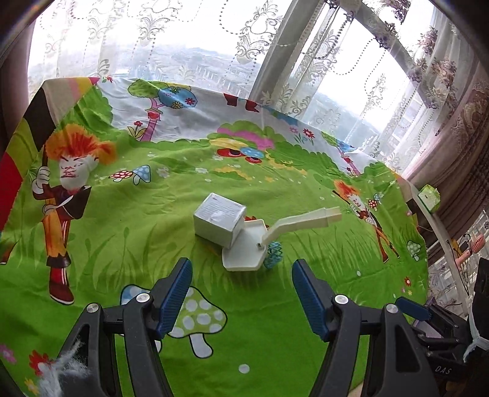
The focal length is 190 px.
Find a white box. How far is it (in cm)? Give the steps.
Pixel: (219, 216)
Edge pixels: (209, 240), (228, 199)
Apparent span = sqrt((228 - 209)^2 + (240 - 199)^2) = 45 px
Actual span: about 4.9 cm
Distance from the camera = focal length * actual span / apparent span = 190 * 4.9 / 45 = 20.7 cm
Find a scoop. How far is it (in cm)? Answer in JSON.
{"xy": [247, 254], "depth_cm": 18.9}
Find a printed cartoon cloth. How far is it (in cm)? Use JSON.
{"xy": [106, 178], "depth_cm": 20.4}
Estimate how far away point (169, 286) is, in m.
0.08
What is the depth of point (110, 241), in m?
0.16
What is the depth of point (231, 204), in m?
0.20
